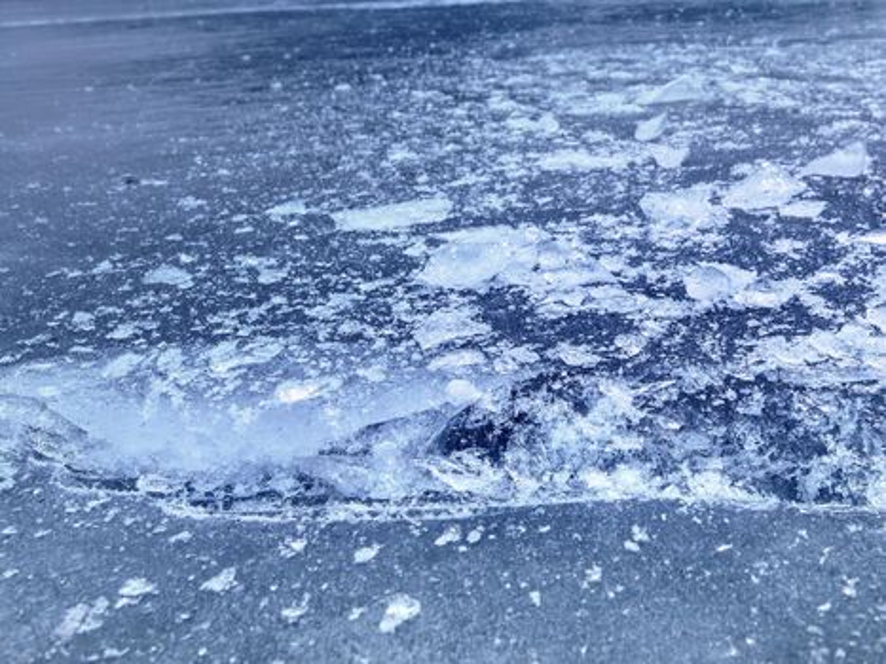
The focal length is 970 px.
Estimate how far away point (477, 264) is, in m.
1.479
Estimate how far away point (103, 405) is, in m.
1.271
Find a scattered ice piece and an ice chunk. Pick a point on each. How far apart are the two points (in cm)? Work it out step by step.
Scattered ice piece: at (395, 215), depth ≈ 163.5 cm
Ice chunk: at (482, 257), depth ≈ 149.2 cm
Gap in the image plane ≈ 16.4 cm
Depth gap = 163.5 - 149.2 = 14.3 cm
Straight-line distance = √(gap in the image plane² + depth gap²) = √(16.4² + 14.3²) = 21.8 cm
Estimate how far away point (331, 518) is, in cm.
113.5
